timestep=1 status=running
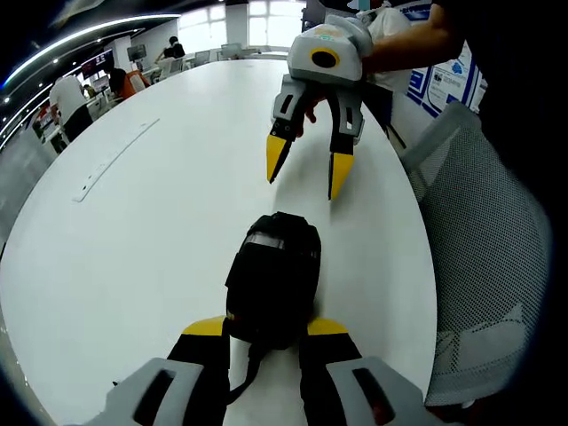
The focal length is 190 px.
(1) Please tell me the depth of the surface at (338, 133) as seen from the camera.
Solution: 17.2 cm
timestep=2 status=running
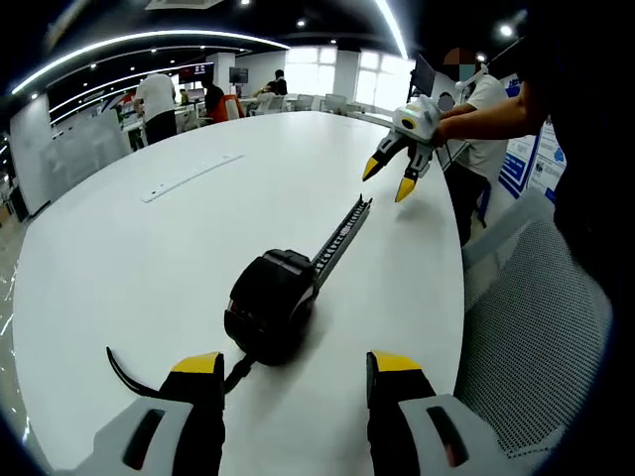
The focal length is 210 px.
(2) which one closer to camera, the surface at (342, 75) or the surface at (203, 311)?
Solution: the surface at (203, 311)
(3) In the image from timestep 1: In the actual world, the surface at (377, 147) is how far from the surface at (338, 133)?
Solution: 20.0 cm
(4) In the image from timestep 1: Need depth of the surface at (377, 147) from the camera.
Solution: 30.9 cm
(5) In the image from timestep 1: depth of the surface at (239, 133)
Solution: 31.3 cm
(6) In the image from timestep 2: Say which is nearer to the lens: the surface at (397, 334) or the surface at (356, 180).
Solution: the surface at (397, 334)
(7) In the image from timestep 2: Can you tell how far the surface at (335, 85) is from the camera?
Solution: 399.6 cm
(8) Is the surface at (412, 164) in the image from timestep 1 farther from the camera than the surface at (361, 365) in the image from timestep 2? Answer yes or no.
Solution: yes
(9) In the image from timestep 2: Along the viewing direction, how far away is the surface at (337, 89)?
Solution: 405.9 cm
